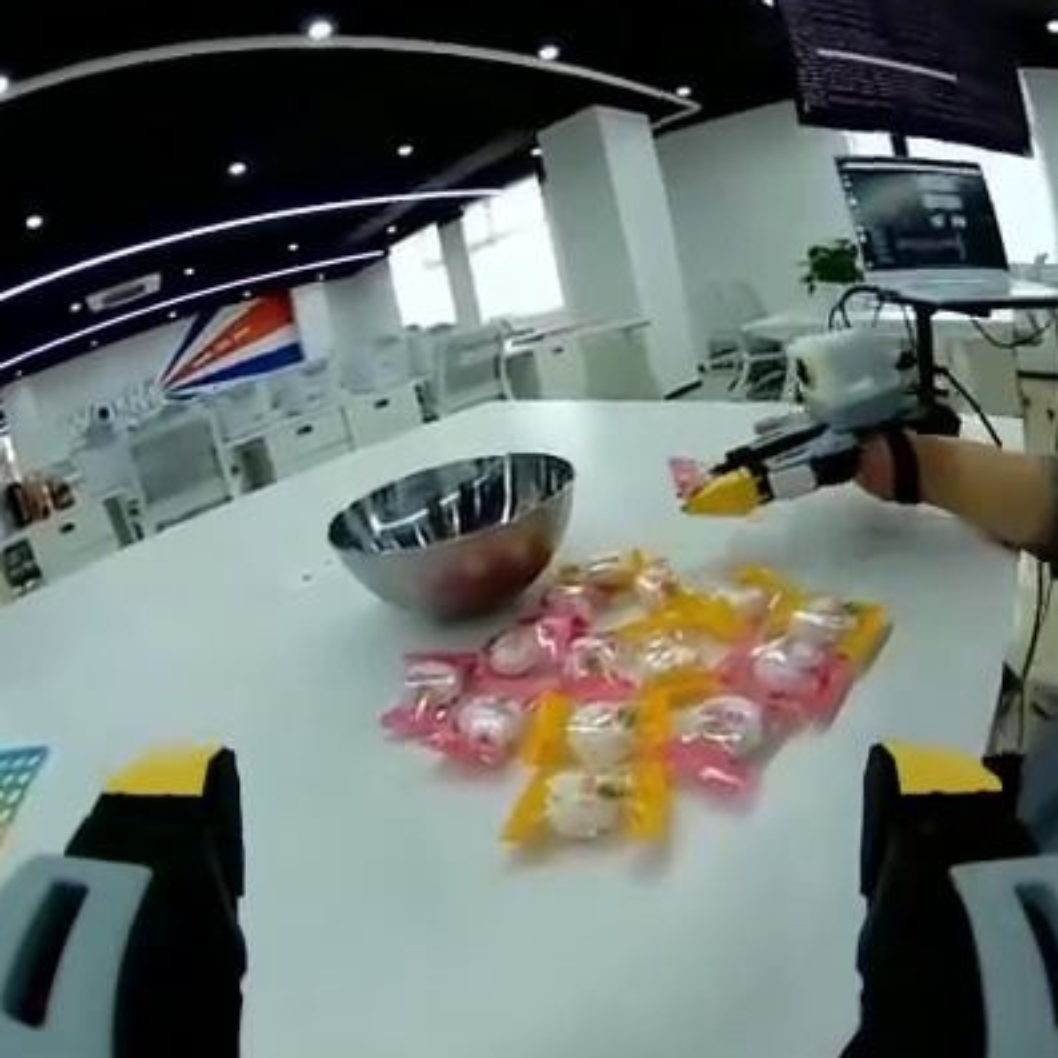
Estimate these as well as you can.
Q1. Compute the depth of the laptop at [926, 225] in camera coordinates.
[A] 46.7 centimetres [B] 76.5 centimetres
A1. B

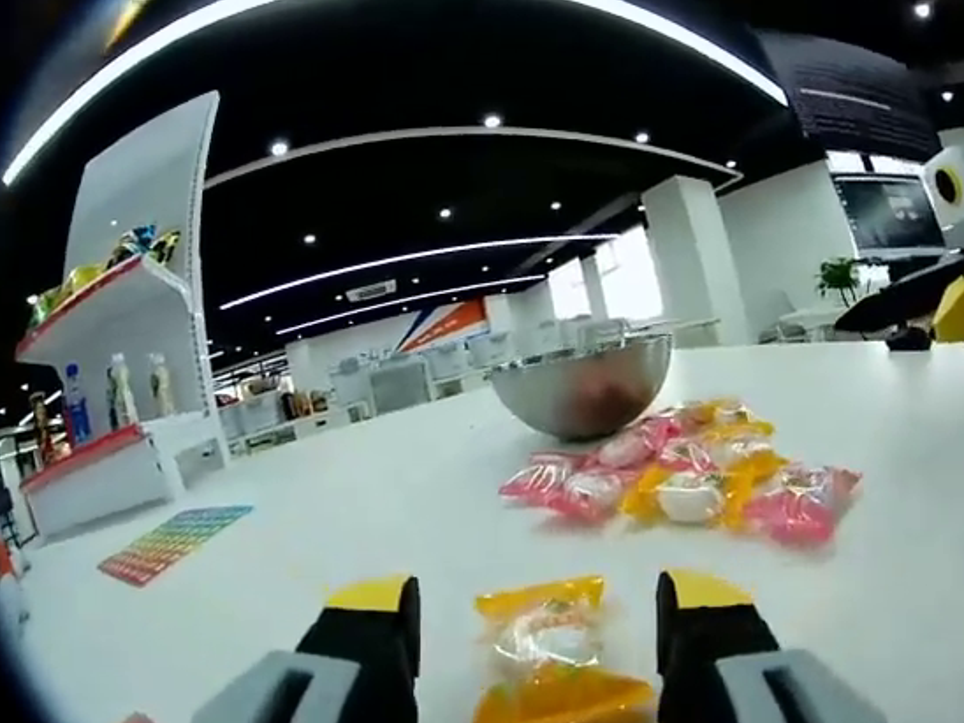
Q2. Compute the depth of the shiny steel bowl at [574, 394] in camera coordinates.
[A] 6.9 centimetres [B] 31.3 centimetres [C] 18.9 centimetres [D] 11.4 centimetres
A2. B

